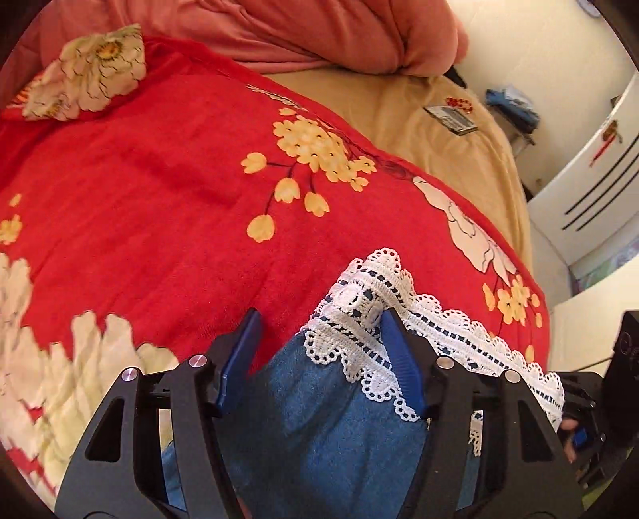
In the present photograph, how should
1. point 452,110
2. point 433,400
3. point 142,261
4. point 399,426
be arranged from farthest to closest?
point 452,110 → point 142,261 → point 399,426 → point 433,400

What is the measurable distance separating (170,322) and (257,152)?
12.0 cm

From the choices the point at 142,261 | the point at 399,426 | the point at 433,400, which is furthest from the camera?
the point at 142,261

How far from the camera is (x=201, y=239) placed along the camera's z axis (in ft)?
0.409

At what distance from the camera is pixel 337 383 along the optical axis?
0.311 ft

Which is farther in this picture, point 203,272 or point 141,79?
point 141,79

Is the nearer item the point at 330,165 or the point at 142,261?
the point at 142,261

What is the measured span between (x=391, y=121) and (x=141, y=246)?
0.277 meters

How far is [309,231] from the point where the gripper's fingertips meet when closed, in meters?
0.049

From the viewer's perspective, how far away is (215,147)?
0.490 ft

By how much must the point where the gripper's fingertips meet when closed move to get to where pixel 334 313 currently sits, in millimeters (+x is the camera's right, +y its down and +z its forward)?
(7, -9, -26)

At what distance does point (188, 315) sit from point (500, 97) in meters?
1.681

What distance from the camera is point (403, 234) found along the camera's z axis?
15.1 cm

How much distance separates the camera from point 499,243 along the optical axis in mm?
179

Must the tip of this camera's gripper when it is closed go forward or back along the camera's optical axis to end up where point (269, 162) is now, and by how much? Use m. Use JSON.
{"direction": "forward", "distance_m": 0.021}

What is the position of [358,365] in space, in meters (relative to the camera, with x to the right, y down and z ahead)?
(0.018, 0.049, 0.101)

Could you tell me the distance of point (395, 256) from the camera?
12.3cm

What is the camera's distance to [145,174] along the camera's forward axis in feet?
0.431

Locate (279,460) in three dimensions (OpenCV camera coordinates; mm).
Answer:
(-16, 84, 74)

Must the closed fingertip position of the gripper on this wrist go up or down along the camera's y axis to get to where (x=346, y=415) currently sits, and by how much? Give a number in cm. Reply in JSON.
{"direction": "down", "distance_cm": 3.4}

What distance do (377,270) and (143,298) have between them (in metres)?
0.120

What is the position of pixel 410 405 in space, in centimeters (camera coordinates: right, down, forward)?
(3.1, 5.1, 6.8)

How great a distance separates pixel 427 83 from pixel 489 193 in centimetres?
34.6

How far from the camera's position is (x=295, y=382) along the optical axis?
0.092 meters

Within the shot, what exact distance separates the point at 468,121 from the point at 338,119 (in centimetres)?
35.0

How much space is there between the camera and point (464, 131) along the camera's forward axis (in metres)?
0.328

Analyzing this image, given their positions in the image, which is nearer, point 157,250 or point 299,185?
point 157,250
